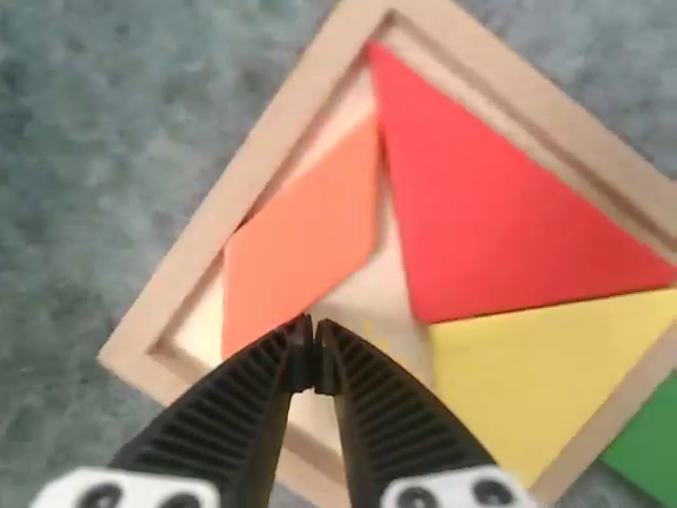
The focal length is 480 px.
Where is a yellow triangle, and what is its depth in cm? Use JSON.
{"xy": [529, 370], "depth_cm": 12.4}
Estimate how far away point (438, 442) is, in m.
0.085
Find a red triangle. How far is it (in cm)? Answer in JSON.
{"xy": [487, 222], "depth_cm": 11.9}
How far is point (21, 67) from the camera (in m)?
0.120
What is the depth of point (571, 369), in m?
0.124
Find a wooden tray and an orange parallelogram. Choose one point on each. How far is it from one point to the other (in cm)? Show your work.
Wooden tray: pixel (245, 200), depth ≈ 12.1 cm
Orange parallelogram: pixel (302, 249), depth ≈ 12.4 cm
Offset in the image plane ≈ 1.9 cm
Depth offset = 12.4 − 12.1 = 0.3 cm
Straight-line distance = √(offset in the image plane² + depth offset²) = √(1.9² + 0.3²) = 1.9 cm
